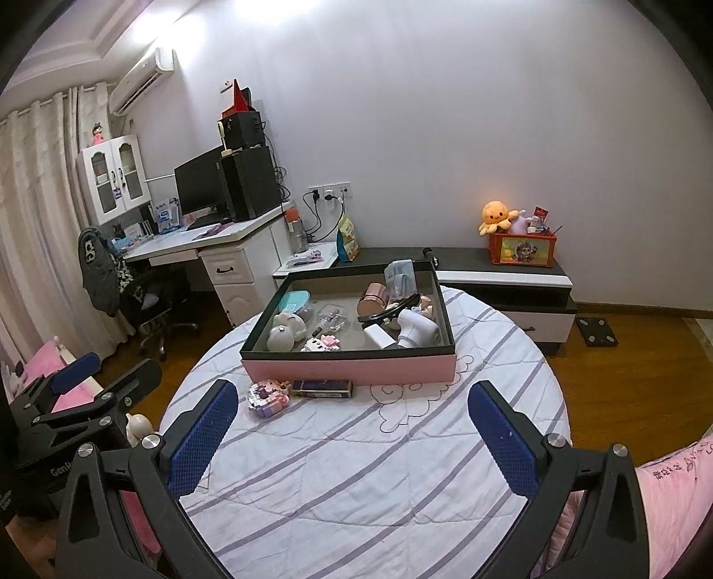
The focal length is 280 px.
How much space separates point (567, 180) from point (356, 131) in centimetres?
115.4

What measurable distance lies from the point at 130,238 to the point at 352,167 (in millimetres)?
2006

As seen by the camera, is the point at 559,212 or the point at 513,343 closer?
the point at 513,343

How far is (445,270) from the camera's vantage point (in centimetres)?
121.5

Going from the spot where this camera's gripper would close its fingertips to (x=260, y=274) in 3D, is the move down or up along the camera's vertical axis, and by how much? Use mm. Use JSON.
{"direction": "up", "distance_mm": 190}

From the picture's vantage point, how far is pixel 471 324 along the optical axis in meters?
0.406

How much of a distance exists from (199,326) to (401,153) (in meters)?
1.849

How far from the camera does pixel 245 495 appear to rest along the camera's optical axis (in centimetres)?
22.6

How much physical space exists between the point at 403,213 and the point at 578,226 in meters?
1.033

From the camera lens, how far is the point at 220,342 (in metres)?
0.478

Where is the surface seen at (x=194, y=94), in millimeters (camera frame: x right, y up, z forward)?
(-1101, 1479, 1255)

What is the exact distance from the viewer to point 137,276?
4.801 ft

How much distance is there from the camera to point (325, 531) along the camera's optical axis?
19.1cm

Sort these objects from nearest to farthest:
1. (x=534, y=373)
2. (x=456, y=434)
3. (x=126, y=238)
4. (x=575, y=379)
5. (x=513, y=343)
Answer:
(x=456, y=434) → (x=534, y=373) → (x=513, y=343) → (x=575, y=379) → (x=126, y=238)

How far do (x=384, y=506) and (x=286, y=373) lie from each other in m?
0.214

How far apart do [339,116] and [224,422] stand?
4.979 ft

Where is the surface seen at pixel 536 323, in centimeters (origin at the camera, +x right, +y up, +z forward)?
(87.7, -8.6, 108.8)

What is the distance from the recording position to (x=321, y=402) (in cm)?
33.5

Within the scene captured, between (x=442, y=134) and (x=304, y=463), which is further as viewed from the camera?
(x=442, y=134)

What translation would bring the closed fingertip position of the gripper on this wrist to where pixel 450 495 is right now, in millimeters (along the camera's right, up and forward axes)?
(92, -144, 73)

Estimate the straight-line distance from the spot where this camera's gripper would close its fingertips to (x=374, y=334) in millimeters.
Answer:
239

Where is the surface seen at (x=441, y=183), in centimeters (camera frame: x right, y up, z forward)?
(46.1, 62.7, 126.0)

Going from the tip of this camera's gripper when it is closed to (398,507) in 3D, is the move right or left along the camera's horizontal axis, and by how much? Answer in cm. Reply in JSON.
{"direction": "right", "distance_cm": 4.3}

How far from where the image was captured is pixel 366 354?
321 millimetres

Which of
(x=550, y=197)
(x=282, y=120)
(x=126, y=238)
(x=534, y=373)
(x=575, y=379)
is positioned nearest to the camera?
(x=534, y=373)

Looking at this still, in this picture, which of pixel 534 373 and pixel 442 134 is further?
pixel 442 134

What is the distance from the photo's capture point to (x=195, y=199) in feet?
5.034
